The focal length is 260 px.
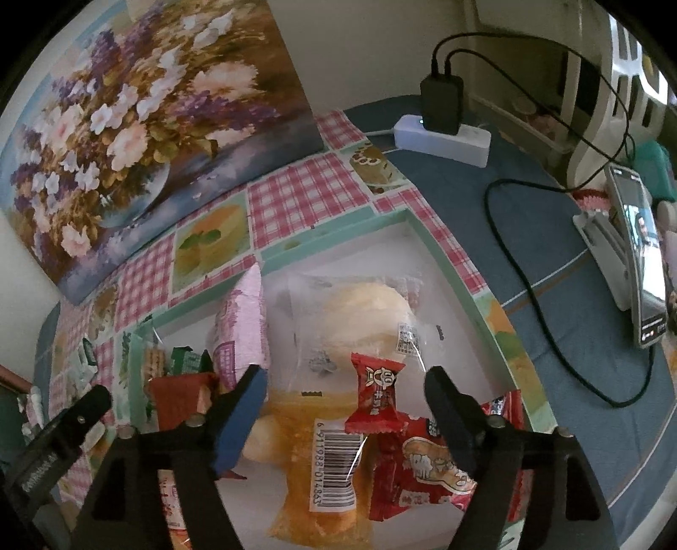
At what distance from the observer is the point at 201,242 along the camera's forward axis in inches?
10.83

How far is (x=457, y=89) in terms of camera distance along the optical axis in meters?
0.177

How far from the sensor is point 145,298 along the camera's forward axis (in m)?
0.261

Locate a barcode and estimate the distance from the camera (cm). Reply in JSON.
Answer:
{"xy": [321, 457], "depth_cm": 10.7}

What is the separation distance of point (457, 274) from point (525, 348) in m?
0.076

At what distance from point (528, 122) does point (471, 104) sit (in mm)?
126

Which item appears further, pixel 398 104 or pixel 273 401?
pixel 398 104

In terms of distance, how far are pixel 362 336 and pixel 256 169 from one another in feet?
0.910

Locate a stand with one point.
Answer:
(608,262)

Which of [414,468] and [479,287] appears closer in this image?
[414,468]

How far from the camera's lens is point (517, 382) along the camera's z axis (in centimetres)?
14.2

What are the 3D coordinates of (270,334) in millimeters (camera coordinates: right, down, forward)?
(-56, 29, 197)

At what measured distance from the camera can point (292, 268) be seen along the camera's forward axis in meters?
0.210

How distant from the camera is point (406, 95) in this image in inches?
13.89

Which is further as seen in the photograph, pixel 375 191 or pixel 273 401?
pixel 375 191

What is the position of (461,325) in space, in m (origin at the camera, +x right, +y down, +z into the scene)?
(0.078, 0.018, 0.158)

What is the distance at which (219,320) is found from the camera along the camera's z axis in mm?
165

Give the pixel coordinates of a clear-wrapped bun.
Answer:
(364, 309)

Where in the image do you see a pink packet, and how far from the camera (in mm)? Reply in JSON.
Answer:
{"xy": [243, 325], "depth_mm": 157}

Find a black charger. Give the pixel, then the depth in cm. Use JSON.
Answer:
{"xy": [444, 127], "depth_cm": 22.3}

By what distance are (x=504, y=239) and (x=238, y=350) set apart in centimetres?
22.7

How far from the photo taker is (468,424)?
0.068 meters

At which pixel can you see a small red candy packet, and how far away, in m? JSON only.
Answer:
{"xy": [374, 400], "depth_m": 0.119}
